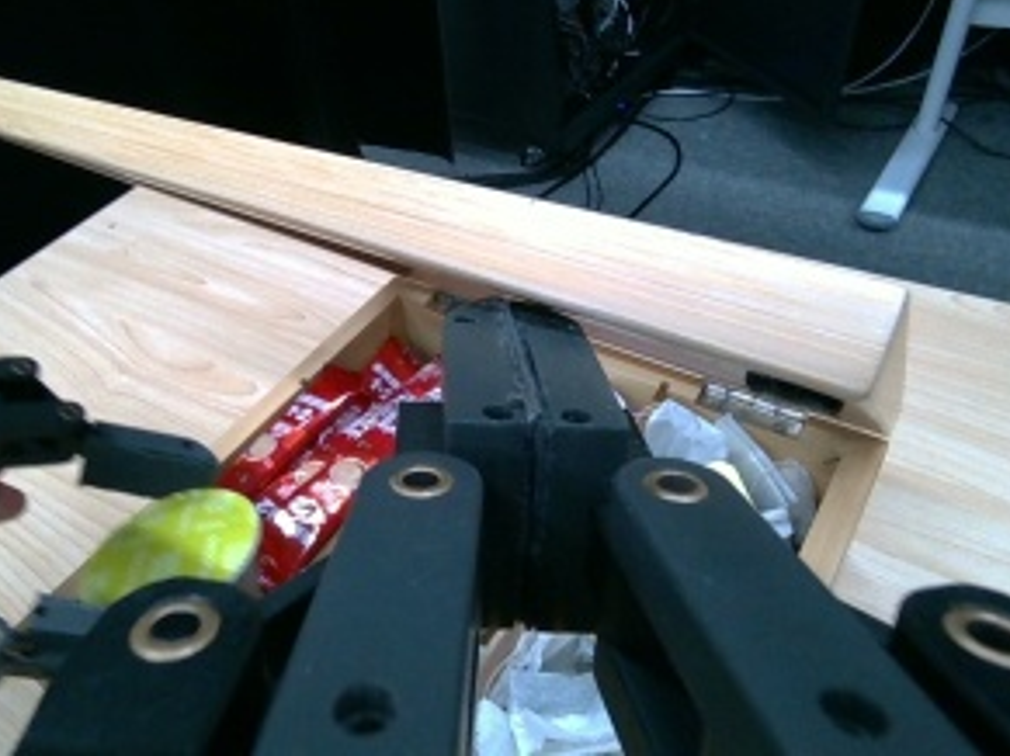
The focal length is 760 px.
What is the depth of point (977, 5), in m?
1.451
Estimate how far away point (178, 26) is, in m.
1.286
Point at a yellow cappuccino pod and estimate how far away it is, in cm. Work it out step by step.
Location: (192, 539)
Edge pixels: (92, 557), (260, 528)
Size in pixels = √((260 - 92)² + (557 - 528)²) = 170 px
True size ≈ 5.0 cm
Distance = focal length · true size / size in pixels = 760 · 5.0 / 170 = 22.4 cm
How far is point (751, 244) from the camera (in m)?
1.502
